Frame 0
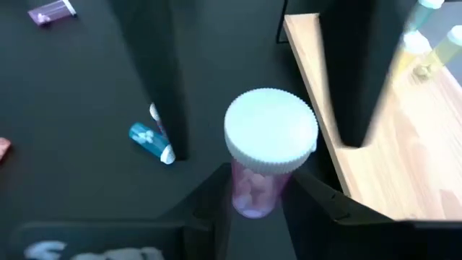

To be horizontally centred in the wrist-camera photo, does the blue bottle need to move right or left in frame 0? right
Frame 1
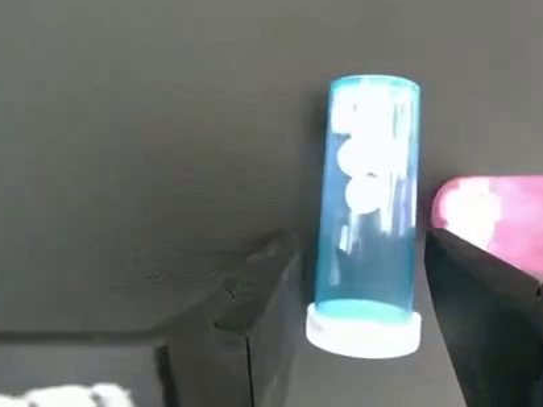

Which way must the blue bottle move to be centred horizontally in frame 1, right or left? left
